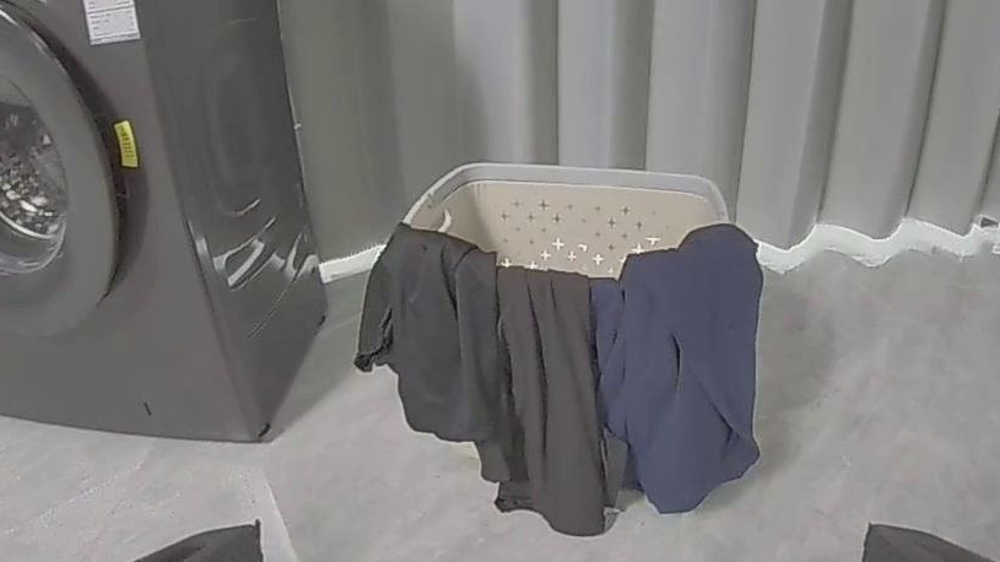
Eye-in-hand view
Input: Estimate the navy garment at (682, 365)'s real width, not how big it looks in the image. Give it in metres.
Output: 0.173 metres
Input: Which is the far one, the cream laundry basket at (572, 215) or the dark grey washing machine at (70, 133)?
Output: the cream laundry basket
Input: How much distance separates the camera from the navy garment at (682, 365)? Give it in metres.
Output: 0.664 metres
